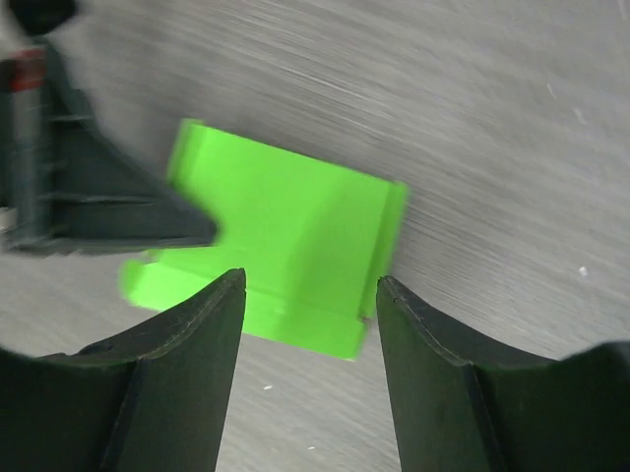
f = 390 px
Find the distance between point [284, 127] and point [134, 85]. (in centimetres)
12.3 centimetres
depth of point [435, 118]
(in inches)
9.2 inches
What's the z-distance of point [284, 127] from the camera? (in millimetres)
256 millimetres
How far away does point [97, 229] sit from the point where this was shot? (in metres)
0.186 metres
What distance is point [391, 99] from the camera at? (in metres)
0.240 metres
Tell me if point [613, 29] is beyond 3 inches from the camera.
Yes
